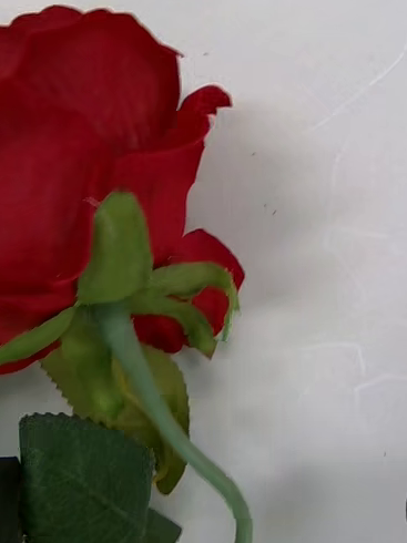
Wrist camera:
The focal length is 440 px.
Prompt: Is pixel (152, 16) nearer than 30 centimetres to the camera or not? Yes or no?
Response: yes

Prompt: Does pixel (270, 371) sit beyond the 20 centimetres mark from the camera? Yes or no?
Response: no

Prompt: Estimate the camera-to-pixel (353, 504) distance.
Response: ~14.8 centimetres

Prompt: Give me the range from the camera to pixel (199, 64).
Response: ~14.0 centimetres

